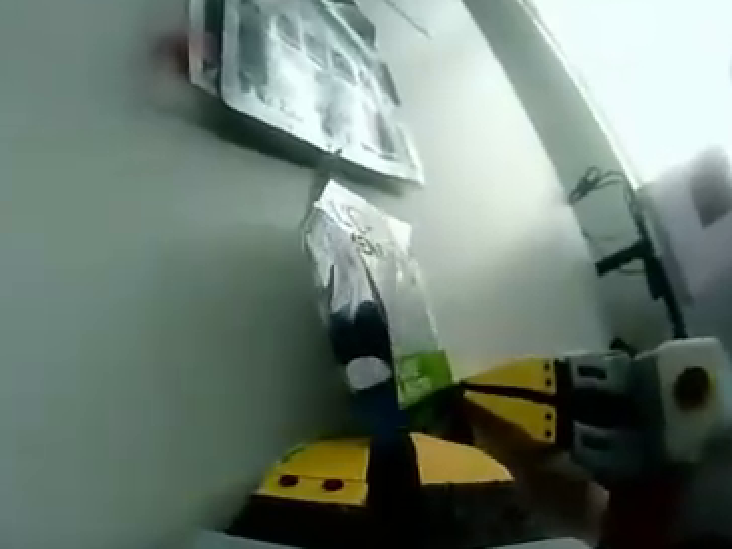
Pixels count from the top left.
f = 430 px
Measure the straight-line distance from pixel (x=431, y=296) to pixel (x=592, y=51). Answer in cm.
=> roughly 138.7 cm
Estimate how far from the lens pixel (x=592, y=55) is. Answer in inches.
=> roughly 44.7 in
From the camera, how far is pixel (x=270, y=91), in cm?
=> roughly 17.1 cm
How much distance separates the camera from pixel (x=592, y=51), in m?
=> roughly 1.138 m
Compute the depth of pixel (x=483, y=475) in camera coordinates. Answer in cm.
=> roughly 8.9 cm
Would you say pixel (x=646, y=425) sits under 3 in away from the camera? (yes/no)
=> no
